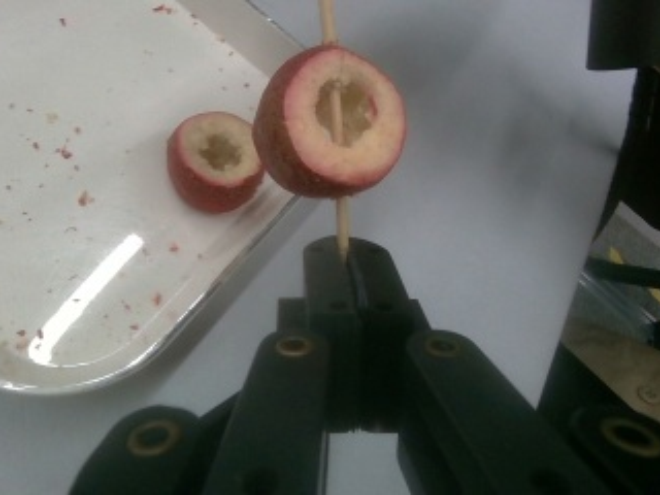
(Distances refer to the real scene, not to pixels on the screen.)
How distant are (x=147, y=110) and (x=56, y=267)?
0.063m

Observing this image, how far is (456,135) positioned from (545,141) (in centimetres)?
6.6

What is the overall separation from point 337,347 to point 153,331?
6.8cm

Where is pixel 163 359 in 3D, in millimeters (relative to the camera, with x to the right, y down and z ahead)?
(-47, 32, 122)

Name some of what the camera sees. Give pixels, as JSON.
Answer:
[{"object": "thin wooden skewer", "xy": [341, 221]}, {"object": "cored red fruit", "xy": [331, 122]}]

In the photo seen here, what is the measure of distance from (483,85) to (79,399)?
243 mm

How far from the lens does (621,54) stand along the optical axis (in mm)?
158

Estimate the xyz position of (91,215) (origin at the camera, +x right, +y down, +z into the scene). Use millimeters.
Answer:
(-71, -9, 128)

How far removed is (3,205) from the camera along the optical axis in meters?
0.118

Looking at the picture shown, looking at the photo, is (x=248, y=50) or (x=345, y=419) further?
(x=248, y=50)

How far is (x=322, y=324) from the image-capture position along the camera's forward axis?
0.078m

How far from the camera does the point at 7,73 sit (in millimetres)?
135

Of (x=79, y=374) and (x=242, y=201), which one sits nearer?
(x=79, y=374)

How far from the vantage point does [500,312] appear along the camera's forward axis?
0.186m

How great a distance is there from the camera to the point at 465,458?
0.052m

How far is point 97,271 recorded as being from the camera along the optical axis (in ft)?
0.401

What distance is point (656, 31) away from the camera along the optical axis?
155mm
